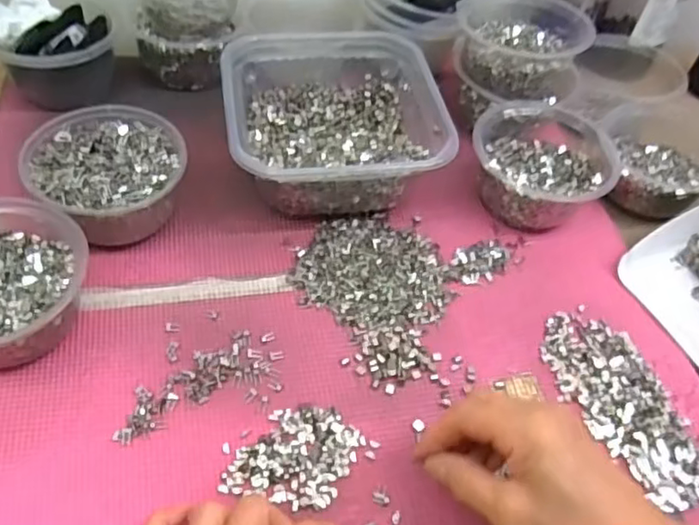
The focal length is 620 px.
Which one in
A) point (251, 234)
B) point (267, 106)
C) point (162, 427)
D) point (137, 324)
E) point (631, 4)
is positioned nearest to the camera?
point (162, 427)

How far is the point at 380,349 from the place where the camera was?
0.437 meters

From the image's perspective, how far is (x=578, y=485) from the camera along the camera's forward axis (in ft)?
0.948

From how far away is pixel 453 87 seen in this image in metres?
0.601

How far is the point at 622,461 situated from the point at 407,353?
152 mm

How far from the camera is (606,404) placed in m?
0.426

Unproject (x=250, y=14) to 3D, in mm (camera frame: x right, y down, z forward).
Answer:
(-94, -235, 588)

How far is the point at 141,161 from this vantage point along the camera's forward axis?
0.456m

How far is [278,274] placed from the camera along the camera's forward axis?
18.63 inches

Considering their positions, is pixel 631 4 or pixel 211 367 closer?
pixel 211 367

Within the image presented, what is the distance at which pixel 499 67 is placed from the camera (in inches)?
21.32

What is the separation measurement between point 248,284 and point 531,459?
0.245 m

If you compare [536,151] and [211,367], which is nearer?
[211,367]

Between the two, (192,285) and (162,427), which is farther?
(192,285)

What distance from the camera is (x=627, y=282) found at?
19.72 inches

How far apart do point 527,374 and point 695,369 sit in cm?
13.1

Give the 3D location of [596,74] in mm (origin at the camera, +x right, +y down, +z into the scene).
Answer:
(271, -207, 694)

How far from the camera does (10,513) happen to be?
0.348 m

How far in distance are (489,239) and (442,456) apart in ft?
0.725

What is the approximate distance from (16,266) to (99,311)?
62 mm

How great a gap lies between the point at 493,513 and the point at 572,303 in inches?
8.80

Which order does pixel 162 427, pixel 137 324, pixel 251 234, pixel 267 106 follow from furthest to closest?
pixel 267 106 > pixel 251 234 > pixel 137 324 > pixel 162 427

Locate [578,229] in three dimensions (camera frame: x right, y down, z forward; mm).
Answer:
(194, -28, 534)
